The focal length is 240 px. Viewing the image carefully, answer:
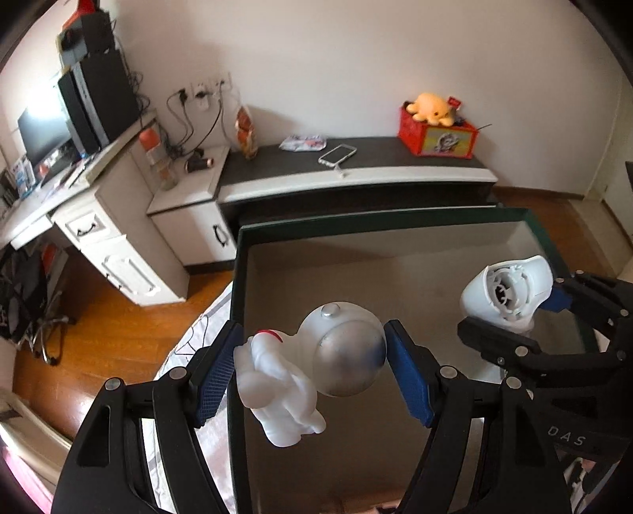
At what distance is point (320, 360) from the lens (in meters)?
0.09

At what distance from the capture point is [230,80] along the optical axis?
0.75 metres

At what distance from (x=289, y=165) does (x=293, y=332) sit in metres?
0.83

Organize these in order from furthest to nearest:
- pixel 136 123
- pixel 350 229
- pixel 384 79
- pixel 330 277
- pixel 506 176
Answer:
pixel 506 176 > pixel 384 79 > pixel 136 123 > pixel 330 277 > pixel 350 229

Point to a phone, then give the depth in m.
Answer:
(338, 154), 0.901 m

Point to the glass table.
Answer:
(270, 169)

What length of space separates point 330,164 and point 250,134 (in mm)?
352

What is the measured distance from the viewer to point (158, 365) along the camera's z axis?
2.721 feet

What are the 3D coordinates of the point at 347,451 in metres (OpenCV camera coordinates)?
(0.023, 0.121, 0.119)

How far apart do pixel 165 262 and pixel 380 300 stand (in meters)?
0.96

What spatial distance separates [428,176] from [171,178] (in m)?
0.98

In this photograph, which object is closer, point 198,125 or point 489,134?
point 198,125

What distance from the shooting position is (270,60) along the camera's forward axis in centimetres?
70.7

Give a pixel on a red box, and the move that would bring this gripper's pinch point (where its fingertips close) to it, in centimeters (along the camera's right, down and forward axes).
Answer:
(437, 136), offset (52.4, -54.6, 68.4)

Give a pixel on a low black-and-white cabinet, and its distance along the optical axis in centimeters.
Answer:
(356, 178), 80.6 centimeters

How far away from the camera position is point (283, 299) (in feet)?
0.62

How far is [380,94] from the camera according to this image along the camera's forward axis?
2.815 ft

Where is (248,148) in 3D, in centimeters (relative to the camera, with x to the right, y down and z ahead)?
(-25.5, -46.2, 90.7)

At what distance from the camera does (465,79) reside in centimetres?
75.0

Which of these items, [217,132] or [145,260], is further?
[217,132]

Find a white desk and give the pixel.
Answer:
(99,221)

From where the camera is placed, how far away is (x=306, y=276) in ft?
0.65
